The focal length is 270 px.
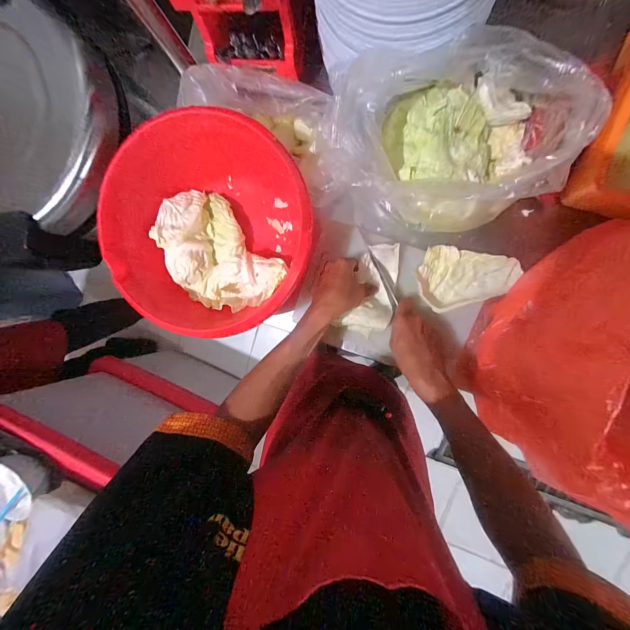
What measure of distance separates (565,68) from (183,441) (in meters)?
0.58

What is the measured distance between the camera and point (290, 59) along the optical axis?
0.40 metres

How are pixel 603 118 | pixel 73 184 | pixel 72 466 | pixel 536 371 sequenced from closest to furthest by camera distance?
1. pixel 603 118
2. pixel 536 371
3. pixel 73 184
4. pixel 72 466

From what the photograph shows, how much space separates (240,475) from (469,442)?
28.5 centimetres

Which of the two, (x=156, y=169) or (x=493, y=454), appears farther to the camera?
(x=156, y=169)

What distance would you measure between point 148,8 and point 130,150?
177mm

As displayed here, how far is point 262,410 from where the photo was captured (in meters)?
0.35

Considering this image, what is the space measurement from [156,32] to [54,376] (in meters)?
1.37

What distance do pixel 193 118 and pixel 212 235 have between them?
16.9 cm

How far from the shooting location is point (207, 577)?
0.27 meters

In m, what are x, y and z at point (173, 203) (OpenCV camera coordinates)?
(-0.237, -0.187, 0.453)

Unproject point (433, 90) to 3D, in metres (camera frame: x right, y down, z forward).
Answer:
(0.162, -0.308, 0.371)

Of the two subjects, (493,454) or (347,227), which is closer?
(493,454)

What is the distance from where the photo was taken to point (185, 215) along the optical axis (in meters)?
0.46

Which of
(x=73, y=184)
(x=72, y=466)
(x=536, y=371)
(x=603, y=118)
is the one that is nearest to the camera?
(x=603, y=118)

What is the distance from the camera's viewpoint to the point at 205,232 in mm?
477

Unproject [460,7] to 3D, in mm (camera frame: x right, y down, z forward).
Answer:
(151, -319, 280)

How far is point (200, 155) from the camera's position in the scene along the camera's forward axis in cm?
44.2

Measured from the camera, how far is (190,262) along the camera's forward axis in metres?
0.45

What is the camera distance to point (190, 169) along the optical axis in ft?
1.48

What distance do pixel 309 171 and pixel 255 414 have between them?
38.1cm

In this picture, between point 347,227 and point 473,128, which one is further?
point 347,227

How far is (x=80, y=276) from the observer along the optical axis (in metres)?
1.52
